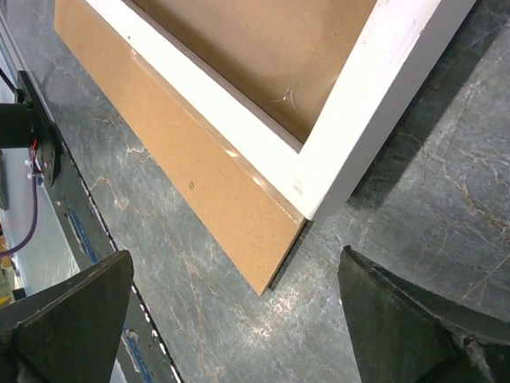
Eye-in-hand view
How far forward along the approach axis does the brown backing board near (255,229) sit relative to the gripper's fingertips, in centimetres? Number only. 5.1
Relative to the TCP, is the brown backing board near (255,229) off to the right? Yep
